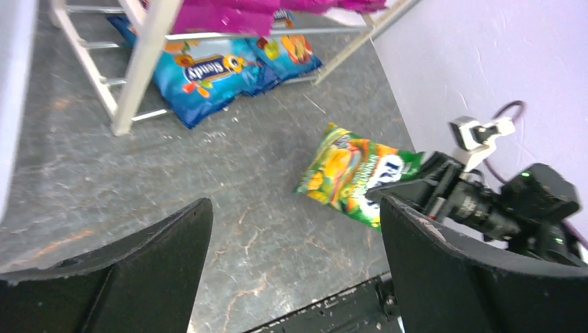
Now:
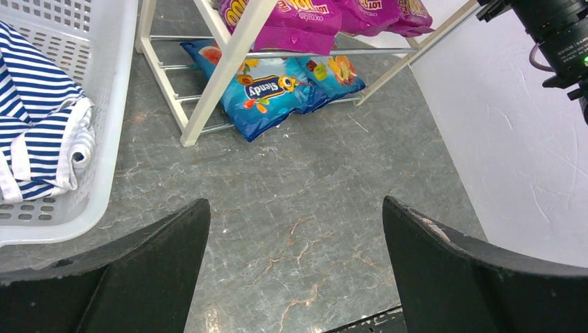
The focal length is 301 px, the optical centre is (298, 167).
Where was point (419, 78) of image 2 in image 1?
[381, 54]
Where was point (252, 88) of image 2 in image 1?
[192, 70]
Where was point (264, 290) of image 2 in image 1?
[209, 283]
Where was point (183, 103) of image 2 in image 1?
[113, 87]
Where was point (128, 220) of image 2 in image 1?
[48, 221]
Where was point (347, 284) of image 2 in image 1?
[298, 270]
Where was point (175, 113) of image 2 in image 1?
[101, 98]
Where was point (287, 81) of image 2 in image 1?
[233, 61]
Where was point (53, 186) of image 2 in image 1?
out of view
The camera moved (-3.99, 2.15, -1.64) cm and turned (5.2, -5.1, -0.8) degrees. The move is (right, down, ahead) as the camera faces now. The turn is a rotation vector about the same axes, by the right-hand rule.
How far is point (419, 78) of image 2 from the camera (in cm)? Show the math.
Match in image 1: (381, 54)
Lens distortion: small
Without the rotation = (381, 54) rotated by (-5.2, 5.1, 0.8) degrees = (409, 83)
Shift in x = 409 - 419 = -10 px
Pixels from centre = 409 - 298 = 111 px
Depth = (focal length * move right - pixels from centre * move ahead) / shift = (301 * (-3.99) - 111 * (-1.64)) / (-10) = (-1200.99 - (-182.04)) / (-10) = -1018.95 / (-10) = 101.9 cm
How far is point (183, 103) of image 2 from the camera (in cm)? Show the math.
Match in image 1: (113, 87)
Lens distortion: small
Without the rotation = (113, 87) rotated by (-5.2, 5.1, 0.8) degrees = (152, 117)
Shift in x = 152 - 183 = -31 px
Pixels from centre = 152 - 298 = -146 px
Depth = (focal length * move right - pixels from centre * move ahead) / shift = (301 * (-3.99) - (-146) * (-1.64)) / (-31) = (-1200.99 - 239.44) / (-31) = -1440.43 / (-31) = 46.5 cm
